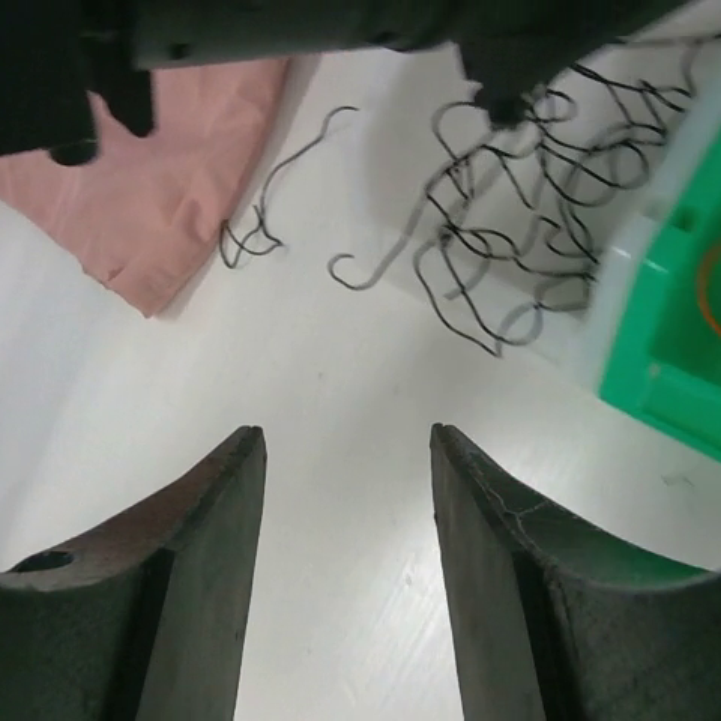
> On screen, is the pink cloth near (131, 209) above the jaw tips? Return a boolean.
True.
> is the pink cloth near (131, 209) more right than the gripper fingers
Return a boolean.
False
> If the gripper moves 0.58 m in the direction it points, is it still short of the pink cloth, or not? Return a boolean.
False
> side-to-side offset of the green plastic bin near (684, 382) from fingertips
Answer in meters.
Should be 0.109 m to the right.
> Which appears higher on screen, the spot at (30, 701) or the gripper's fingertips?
The gripper's fingertips are higher in the image.
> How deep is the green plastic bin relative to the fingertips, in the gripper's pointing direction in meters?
About 0.045 m along the axis.
